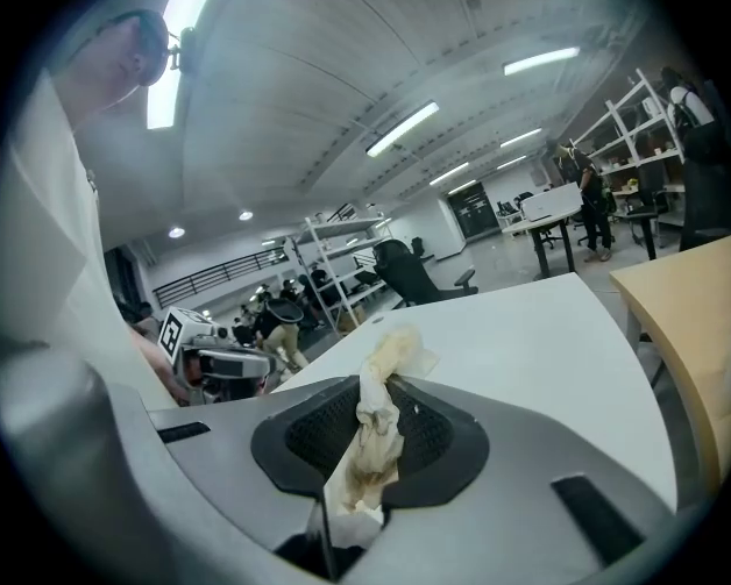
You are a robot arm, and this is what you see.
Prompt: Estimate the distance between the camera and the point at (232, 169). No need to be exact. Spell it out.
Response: One hundred seventy-nine centimetres.

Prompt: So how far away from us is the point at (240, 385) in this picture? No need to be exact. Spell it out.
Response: Twenty-two centimetres.

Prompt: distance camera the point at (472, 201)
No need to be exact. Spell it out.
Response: Four hundred eighty-four centimetres.

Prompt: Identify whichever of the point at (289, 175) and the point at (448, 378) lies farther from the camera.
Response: The point at (289, 175).

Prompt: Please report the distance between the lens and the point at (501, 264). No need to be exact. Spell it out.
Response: Two hundred ninety-two centimetres.

